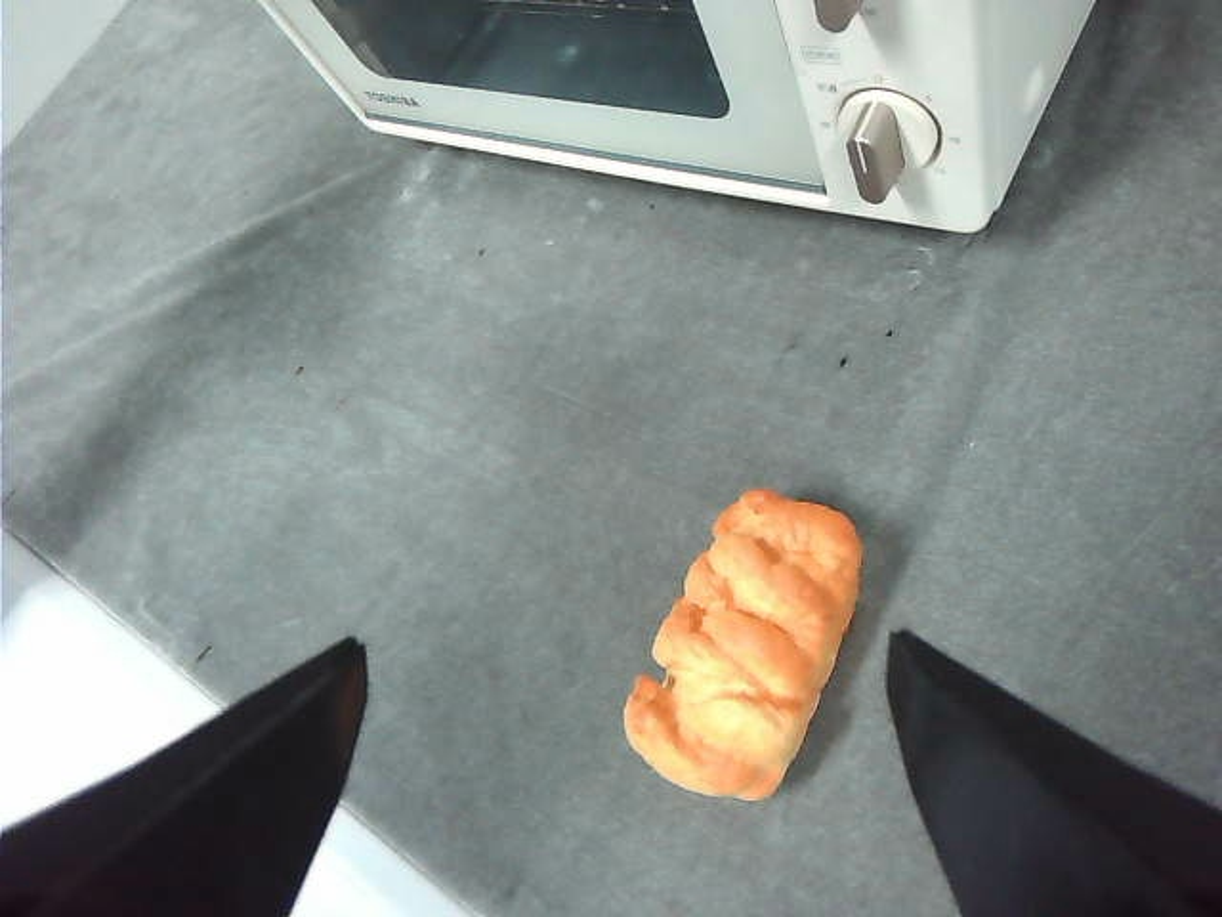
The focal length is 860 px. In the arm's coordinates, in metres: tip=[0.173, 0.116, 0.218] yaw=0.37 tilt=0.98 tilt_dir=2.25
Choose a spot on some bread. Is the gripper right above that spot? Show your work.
Bread: at (749, 640)
Spot straight below the gripper: (875, 840)
Offset right in the picture ≈ -0.025 m
Offset up in the picture ≈ 0.056 m
Picture right, in the arm's axes = (cos(yaw), sin(yaw)) = (cos(0.37), sin(0.37)) = (0.932, 0.362)
Picture up, in the arm's axes = (-sin(yaw), cos(yaw)) = (-0.362, 0.932)
Move = offset right × picture right + offset up × picture up = -0.025 × (0.932, 0.362) + 0.056 × (-0.362, 0.932) = (-0.044, 0.043) m
New position = tip + move = (0.173, 0.116) + (-0.044, 0.043) = (0.129, 0.159) m
Distance to move = √((-0.044)² + 0.043²) = 0.062 m
Lined up (within 0.02 m)? 0.062 ≥ 0.02, so no
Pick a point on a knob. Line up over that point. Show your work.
Knob: at (892, 134)
Spot straight below the gripper: (875, 840)
Offset right in the picture ≈ 0.051 m
Offset up in the picture ≈ 0.204 m
Picture right, in the arm's axes = (cos(yaw), sin(yaw)) = (cos(0.37), sin(0.37)) = (0.932, 0.362)
Picture up, in the arm's axes = (-sin(yaw), cos(yaw)) = (-0.362, 0.932)
Move = offset right × picture right + offset up × picture up = 0.051 × (0.932, 0.362) + 0.204 × (-0.362, 0.932) = (-0.026, 0.209) m
New position = tip + move = (0.173, 0.116) + (-0.026, 0.209) = (0.147, 0.325) m
Distance to move = √((-0.026)² + 0.209²) = 0.211 m
Lined up already (within 0.02 m)? 0.211 ≥ 0.02, so no
